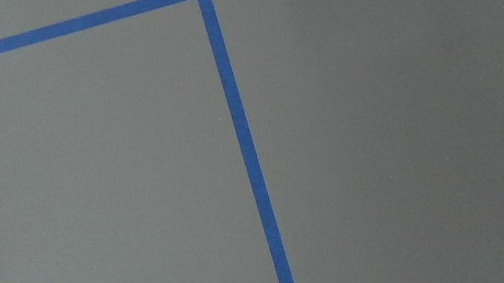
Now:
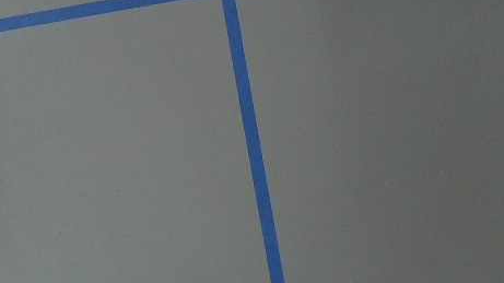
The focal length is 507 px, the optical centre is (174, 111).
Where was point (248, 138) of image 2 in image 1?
[242, 144]
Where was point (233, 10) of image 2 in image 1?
[211, 14]
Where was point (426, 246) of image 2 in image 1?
[436, 235]
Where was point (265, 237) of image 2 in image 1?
[270, 245]
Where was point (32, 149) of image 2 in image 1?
[18, 180]
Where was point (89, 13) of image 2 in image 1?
[62, 33]
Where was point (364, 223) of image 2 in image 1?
[370, 218]
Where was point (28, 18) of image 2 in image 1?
[0, 44]
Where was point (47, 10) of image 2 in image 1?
[19, 34]
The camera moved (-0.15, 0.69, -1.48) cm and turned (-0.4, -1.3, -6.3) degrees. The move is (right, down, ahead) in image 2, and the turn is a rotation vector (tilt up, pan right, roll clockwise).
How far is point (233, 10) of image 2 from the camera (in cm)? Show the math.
In image 1: (211, 14)
Lens distortion: small
Corrected for the turn = (211, 14) rotated by (0.4, 1.3, 6.3) degrees = (233, 15)
Disparity in y = 15 − 10 = 5 px, too small to triangulate
Depth by eye ≈ 38.0 cm
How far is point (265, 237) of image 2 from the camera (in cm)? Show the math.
In image 1: (270, 245)
Lens distortion: small
Corrected for the turn = (270, 245) rotated by (0.4, 1.3, 6.3) degrees = (267, 252)
Disparity in y = 252 − 237 = 15 px
Pixels from centre = 252 − 111 = 141 px
Depth = (focal length × move down − pixels from centre × move ahead) ÷ disparity = (507 × 0.69 − 141 × (-1.48)) ÷ 15 = (349.83 − (-208.68)) ÷ 15 = 558.51 ÷ 15 = 37.2 cm
